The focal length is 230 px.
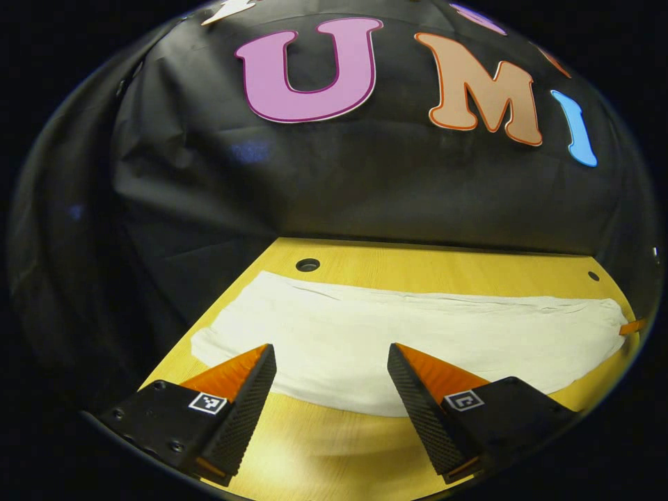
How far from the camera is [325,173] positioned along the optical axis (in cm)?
44.9

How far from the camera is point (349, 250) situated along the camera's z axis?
56.0 cm

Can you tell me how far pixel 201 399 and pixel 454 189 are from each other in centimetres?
49.2

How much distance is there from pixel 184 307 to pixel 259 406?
67.5 centimetres

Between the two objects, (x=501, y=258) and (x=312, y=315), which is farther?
(x=501, y=258)

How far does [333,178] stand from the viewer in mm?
452

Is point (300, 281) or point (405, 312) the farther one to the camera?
point (300, 281)

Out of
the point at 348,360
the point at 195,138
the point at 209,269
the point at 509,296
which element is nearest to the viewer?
the point at 348,360

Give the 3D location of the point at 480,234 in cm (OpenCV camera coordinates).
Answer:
(33.8, -4.4, 43.4)

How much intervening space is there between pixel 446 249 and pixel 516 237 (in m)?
0.195

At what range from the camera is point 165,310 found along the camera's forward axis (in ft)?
1.815

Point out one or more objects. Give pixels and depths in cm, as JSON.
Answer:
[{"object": "trousers", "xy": [416, 341], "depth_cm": 28.2}]

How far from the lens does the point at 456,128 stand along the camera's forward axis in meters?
0.305

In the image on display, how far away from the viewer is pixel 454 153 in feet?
1.120

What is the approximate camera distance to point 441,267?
0.457 meters

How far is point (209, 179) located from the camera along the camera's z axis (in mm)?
511

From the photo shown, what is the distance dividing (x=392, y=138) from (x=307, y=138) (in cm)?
17.0

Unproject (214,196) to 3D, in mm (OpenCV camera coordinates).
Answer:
(-331, -172, 540)
